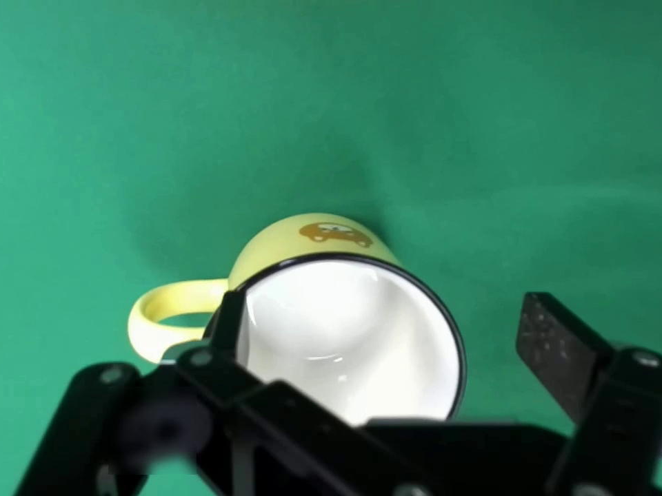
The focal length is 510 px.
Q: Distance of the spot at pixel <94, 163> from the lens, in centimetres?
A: around 23.2 cm
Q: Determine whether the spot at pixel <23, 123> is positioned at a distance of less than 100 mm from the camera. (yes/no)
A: no
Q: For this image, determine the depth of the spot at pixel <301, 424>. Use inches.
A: around 3.4 in
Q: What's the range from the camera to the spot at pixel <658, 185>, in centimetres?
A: around 26.5 cm
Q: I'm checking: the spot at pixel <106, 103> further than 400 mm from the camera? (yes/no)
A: no
